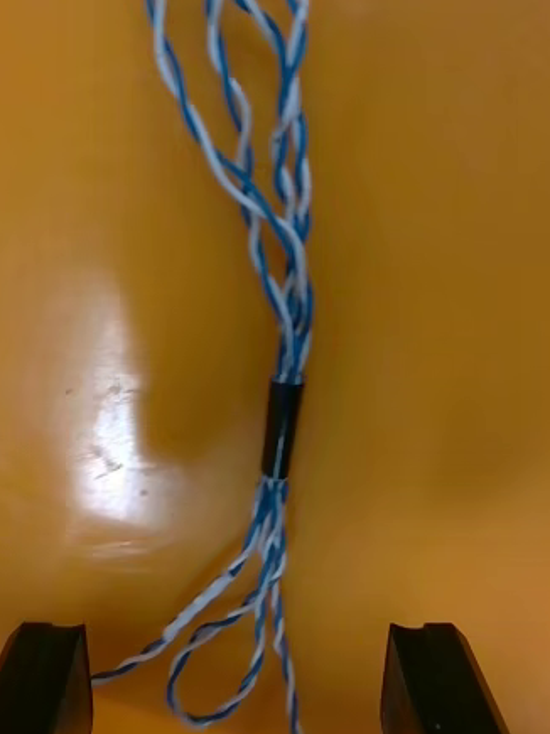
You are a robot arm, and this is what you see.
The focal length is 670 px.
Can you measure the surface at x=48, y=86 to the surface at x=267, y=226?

Around 4.1cm, point to point.

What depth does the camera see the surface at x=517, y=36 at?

9.3cm from the camera.

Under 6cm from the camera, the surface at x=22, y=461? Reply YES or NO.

NO

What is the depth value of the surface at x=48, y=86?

10.0cm or so.

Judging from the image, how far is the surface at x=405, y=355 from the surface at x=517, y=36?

roughly 5.2cm

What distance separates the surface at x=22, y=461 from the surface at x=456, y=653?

Roughly 8.5cm in a straight line.

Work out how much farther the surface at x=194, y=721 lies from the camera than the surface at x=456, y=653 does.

I'd say 5.3cm.

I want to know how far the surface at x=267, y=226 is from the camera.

Depth: 10.7cm.

